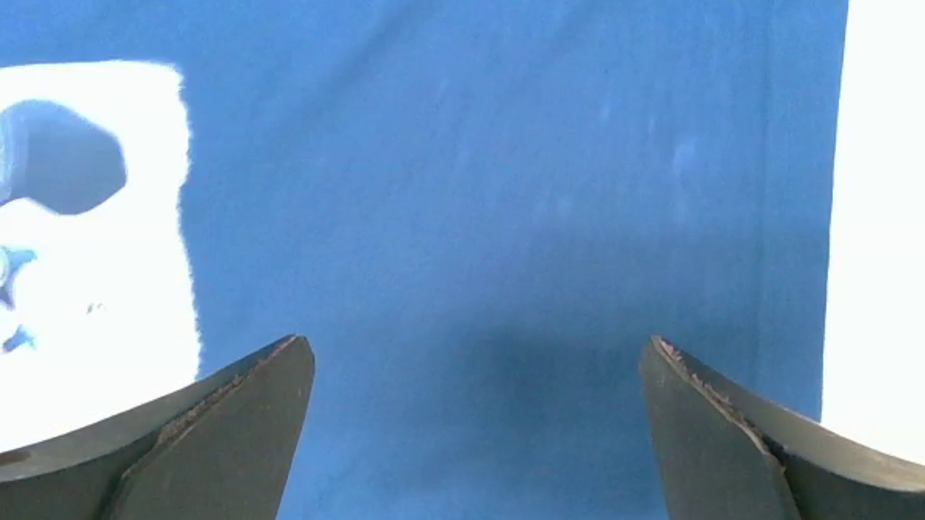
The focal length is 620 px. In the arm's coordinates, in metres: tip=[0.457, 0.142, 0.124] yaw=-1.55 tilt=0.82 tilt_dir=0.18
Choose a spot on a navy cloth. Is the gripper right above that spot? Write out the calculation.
Navy cloth: pixel (512, 140)
Where the gripper would land: (528, 303)
Offset right in the picture: about -0.007 m
Offset up in the picture: about 0.065 m
Picture right, in the arm's axes = (cos(yaw), sin(yaw)) = (cos(-1.55), sin(-1.55)) = (0.021, -1.000)
Picture up, in the arm's axes = (-sin(yaw), cos(yaw)) = (1.000, 0.021)
Move = offset right * picture right + offset up * picture up = -0.007 * (0.021, -1.000) + 0.065 * (1.000, 0.021) = (0.065, 0.008) m
Target = tip + move = (0.457, 0.142) + (0.065, 0.008) = (0.522, 0.150) m
Distance to move = sqrt(0.065^2 + 0.008^2) = 0.065 m
Lined up (within 0.02 m)? 0.065 >= 0.02, so no
